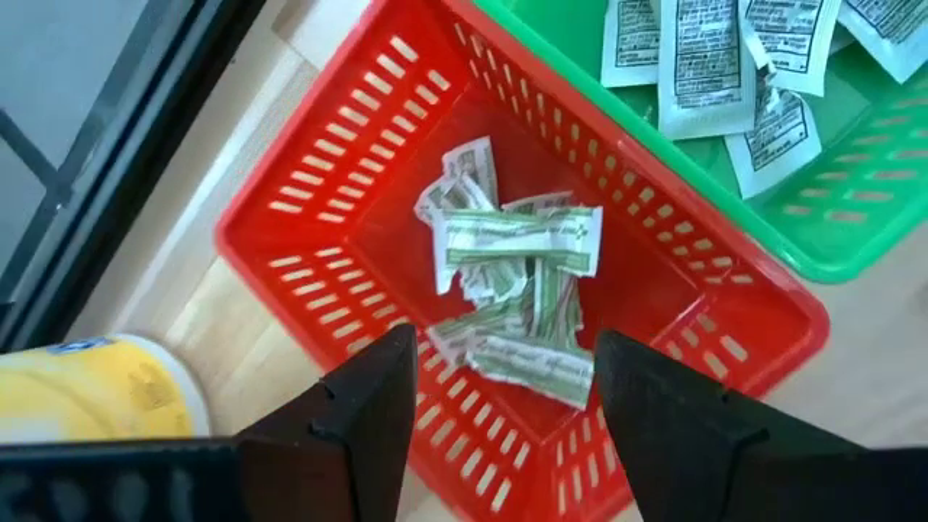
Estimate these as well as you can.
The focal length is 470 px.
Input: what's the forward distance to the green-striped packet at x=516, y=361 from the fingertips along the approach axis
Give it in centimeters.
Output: 5.4 cm
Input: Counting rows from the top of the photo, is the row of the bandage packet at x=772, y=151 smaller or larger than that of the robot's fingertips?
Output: Smaller
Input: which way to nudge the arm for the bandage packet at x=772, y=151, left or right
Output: Right
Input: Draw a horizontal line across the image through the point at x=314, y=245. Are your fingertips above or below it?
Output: Below
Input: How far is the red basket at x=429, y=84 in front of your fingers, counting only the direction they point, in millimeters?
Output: 92 mm
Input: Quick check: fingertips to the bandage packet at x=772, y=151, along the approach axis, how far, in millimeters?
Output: 57 mm
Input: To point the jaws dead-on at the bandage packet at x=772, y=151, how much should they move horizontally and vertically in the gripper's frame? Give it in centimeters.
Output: 8.8 cm right; 3.9 cm up
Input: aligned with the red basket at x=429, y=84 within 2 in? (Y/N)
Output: N
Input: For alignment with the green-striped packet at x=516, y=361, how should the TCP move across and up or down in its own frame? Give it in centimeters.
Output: 0.8 cm right; 3.7 cm down
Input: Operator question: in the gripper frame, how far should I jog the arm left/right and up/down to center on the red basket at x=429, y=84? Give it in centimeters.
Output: 2.5 cm left; 5.9 cm up
